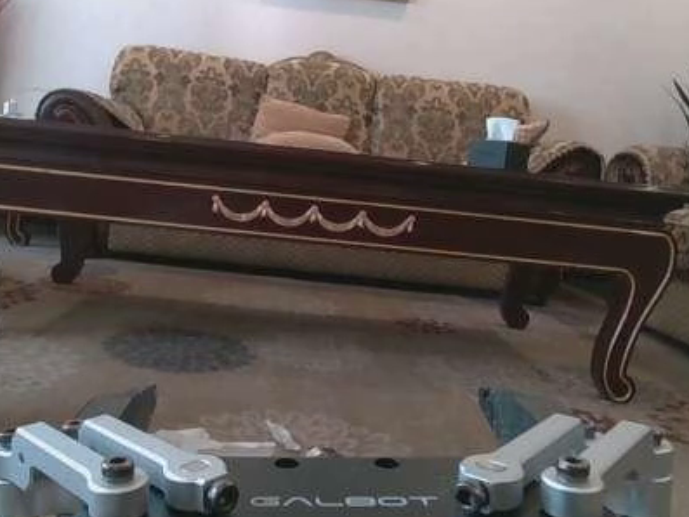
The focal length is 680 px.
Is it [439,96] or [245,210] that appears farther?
[439,96]

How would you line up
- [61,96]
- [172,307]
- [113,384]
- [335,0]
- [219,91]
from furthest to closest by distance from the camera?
[335,0], [219,91], [61,96], [172,307], [113,384]

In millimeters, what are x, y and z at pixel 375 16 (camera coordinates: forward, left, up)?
(3595, -161, 1286)

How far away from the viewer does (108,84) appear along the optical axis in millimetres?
3512

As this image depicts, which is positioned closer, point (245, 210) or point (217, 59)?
point (245, 210)

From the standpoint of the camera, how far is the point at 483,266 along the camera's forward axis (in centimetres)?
280.6

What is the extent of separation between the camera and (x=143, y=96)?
322.7cm

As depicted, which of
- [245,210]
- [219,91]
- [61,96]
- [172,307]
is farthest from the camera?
[219,91]

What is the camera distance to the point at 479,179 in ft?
5.000

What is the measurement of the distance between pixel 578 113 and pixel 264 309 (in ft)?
7.758

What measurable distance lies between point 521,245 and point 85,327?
1.115 m

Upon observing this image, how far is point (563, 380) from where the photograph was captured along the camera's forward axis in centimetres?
180.4

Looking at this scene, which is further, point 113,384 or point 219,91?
point 219,91

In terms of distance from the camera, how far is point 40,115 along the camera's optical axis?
2.536 metres

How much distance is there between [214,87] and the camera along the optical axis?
326.7cm

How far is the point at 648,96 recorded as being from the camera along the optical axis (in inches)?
148.47

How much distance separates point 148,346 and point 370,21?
251.4cm

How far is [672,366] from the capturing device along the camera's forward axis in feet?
6.876

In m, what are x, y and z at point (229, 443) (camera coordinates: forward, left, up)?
(1.167, 0.199, -0.319)

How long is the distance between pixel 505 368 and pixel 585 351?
1.460 feet

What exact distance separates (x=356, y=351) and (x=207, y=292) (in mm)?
731

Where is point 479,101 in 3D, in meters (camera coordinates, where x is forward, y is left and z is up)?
(3.391, -0.659, 0.775)

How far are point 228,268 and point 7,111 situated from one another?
3.711 ft
